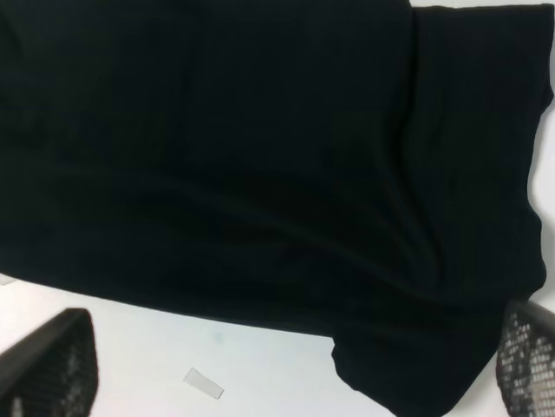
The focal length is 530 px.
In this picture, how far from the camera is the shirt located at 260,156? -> The shirt located at 260,156 lies at roughly 0.362 metres from the camera.
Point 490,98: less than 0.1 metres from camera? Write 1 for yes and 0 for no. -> 0
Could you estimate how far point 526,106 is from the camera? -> Measured from the camera, point 526,106 is 0.345 metres away.
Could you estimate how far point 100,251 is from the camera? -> The distance from the camera to point 100,251 is 0.385 metres.
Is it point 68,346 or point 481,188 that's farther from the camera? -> Given point 68,346 and point 481,188, the farther one from the lens is point 481,188.
